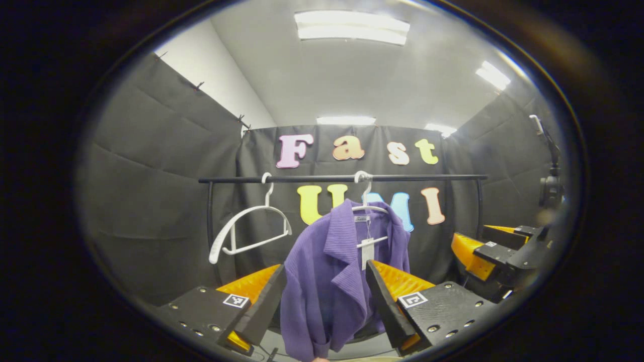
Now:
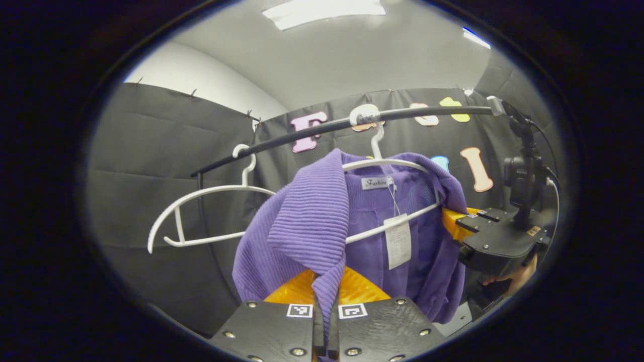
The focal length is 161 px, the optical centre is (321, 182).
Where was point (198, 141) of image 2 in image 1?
[193, 138]
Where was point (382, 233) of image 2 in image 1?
[360, 247]
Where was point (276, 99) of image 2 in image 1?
[266, 107]
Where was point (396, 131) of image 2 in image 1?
[371, 165]
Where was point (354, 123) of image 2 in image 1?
[356, 181]
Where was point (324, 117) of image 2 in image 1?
[310, 141]
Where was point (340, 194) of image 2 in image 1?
[352, 227]
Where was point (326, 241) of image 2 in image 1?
[351, 250]
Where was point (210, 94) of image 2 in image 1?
[212, 89]
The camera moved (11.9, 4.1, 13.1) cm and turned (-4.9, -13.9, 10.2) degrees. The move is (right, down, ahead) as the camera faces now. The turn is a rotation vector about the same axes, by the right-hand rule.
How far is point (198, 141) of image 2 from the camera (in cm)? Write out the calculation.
Same point in image 1: (193, 138)
Lens distortion: too large to triangulate
Depth by eye ≈ 81.5 cm
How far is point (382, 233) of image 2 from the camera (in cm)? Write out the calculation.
Same point in image 1: (360, 247)
Lens distortion: too large to triangulate
Depth by eye ≈ 19.6 cm
